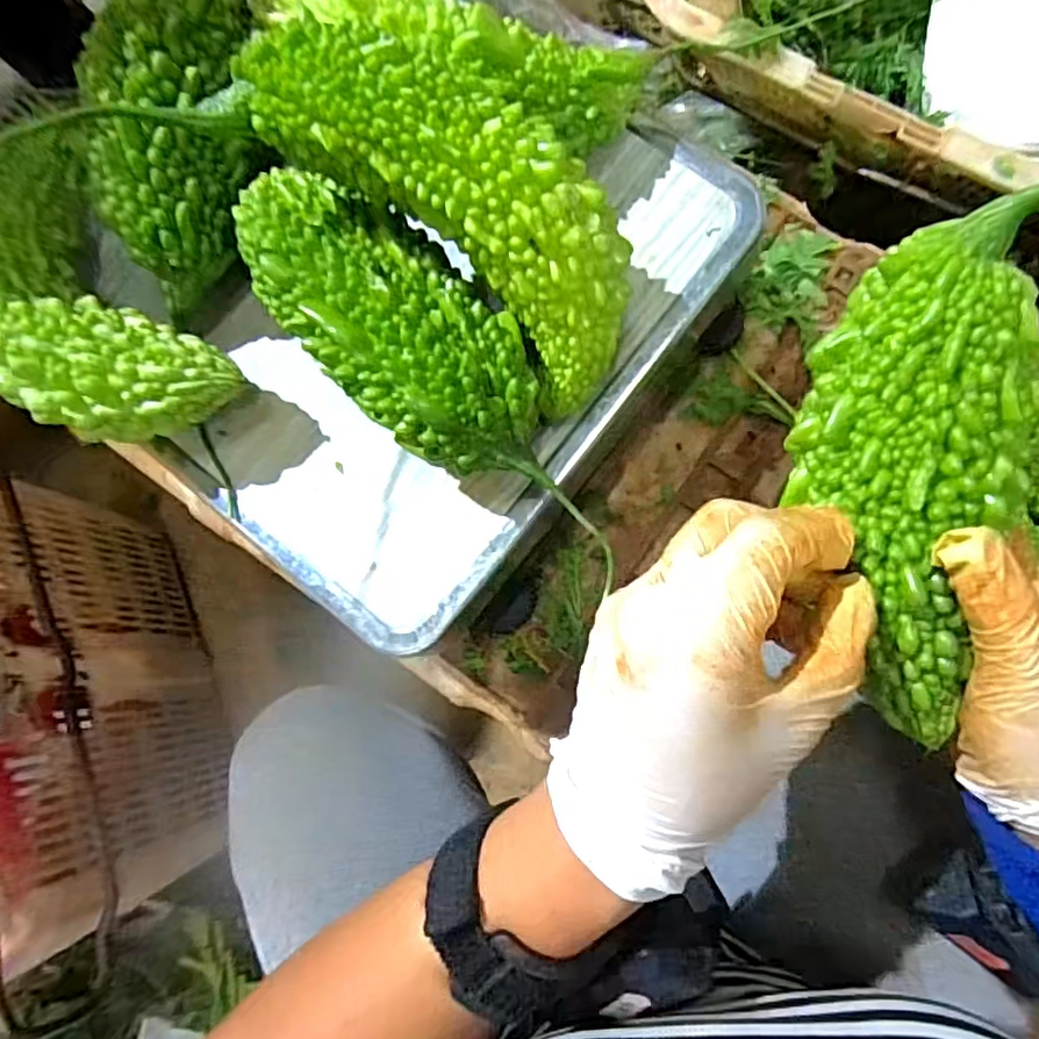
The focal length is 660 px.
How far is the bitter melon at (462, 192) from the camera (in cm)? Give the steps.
Endpoints: (255, 31), (608, 376)
Physical span ≈ 20.5 cm
Span in pixels = √((608 − 255)² + (376 − 31)²) = 494 px
Distance = focal length × physical span ÷ span in pixels = 660 × 20.5 ÷ 494 = 27.4 cm
